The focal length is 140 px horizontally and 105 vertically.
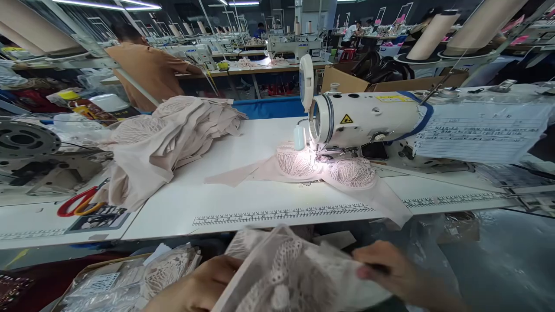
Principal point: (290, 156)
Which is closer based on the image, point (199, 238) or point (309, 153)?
point (309, 153)

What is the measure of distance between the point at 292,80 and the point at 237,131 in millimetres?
1396

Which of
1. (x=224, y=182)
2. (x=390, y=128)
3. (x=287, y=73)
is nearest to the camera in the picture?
(x=390, y=128)

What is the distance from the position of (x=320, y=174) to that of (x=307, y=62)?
0.314 metres

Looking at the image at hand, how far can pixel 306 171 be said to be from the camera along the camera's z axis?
38.3 cm

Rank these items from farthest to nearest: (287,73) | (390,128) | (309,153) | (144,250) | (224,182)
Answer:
1. (287,73)
2. (144,250)
3. (309,153)
4. (224,182)
5. (390,128)

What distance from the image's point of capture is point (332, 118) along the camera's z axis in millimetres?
215

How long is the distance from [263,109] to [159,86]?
94.3 cm

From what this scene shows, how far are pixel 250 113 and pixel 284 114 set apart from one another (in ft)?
0.680

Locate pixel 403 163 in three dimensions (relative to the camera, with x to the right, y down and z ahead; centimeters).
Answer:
(33.4, 2.7, 40.5)

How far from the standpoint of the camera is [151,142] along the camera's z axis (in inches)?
12.91

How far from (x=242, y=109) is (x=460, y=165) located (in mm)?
970

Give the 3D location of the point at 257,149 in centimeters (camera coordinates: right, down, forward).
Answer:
(-11.5, -3.1, 47.3)

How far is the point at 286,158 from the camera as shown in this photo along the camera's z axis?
416 mm

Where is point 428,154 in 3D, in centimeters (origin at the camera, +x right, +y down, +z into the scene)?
(26.3, -0.5, 26.0)

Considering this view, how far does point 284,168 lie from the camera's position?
0.397 metres

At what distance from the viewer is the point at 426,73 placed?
0.580m

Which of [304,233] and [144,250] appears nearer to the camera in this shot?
[304,233]

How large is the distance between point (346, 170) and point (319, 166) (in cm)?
7.5

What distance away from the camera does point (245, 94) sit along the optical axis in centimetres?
258.5

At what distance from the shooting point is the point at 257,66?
1.387m

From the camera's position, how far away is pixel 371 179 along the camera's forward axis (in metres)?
0.354
